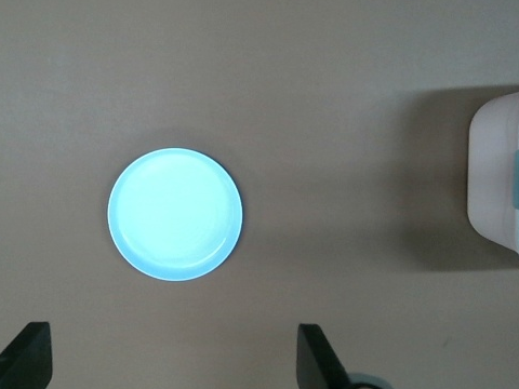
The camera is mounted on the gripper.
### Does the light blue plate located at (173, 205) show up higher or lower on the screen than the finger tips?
higher

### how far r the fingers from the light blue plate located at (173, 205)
~42.9 cm

